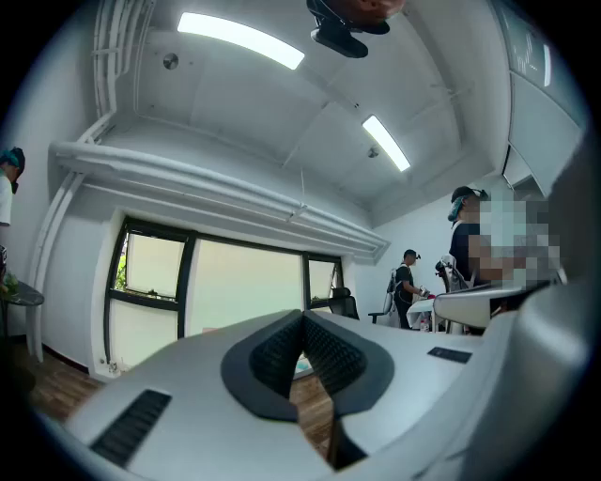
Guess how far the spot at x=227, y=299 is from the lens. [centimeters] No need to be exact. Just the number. 151
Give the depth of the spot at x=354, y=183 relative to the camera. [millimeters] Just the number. 2909
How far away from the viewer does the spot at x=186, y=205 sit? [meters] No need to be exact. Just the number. 1.27
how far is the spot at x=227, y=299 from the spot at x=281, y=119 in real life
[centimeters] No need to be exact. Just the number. 246
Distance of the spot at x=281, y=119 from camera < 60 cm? no
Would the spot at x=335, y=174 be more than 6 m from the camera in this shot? no
